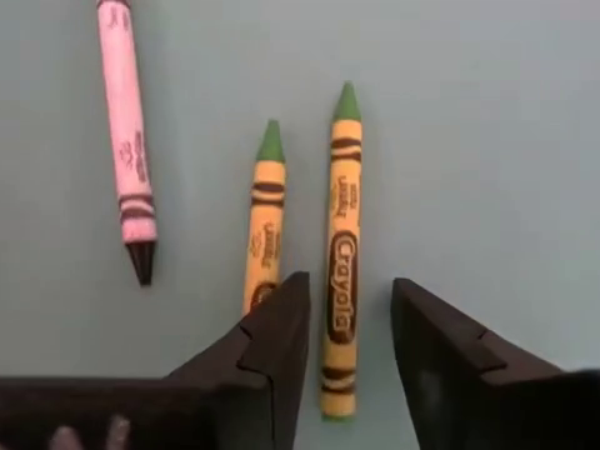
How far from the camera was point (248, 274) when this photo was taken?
0.102 m

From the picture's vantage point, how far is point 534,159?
12.1cm

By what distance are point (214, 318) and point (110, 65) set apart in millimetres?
70

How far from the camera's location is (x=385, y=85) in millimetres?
120

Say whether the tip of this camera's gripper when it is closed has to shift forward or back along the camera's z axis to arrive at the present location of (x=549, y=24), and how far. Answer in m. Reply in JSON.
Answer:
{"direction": "forward", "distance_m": 0.022}

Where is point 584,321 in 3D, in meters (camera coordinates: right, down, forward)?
(0.081, 0.028, 0.113)

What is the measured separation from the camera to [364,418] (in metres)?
0.102

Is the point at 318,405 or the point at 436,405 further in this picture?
the point at 318,405

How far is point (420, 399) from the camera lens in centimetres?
8.5

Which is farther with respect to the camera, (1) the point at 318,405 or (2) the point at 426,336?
(1) the point at 318,405

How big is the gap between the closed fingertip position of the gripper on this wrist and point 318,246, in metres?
0.015

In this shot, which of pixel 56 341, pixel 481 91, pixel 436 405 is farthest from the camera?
pixel 481 91

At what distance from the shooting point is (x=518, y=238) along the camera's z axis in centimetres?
11.5

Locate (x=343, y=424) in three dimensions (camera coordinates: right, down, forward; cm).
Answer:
(1.1, 5.1, 10.1)

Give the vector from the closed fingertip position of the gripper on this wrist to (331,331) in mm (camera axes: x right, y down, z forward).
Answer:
(-4, 8, -7)

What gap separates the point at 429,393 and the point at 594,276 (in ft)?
0.238

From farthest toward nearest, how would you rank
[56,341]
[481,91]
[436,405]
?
1. [481,91]
2. [56,341]
3. [436,405]

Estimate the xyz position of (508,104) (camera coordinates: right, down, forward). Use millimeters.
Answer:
(64, -37, 124)

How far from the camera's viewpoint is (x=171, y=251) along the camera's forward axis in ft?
0.344

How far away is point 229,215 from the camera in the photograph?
0.108 meters

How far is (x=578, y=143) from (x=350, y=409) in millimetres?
106

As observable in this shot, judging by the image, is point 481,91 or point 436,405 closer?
point 436,405

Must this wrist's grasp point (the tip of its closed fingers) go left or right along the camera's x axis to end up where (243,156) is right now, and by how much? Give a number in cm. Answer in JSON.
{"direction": "left", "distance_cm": 2.8}

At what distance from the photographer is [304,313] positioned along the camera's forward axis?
0.288 ft

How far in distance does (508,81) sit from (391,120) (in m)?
0.041

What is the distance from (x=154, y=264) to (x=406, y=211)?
7.0 cm
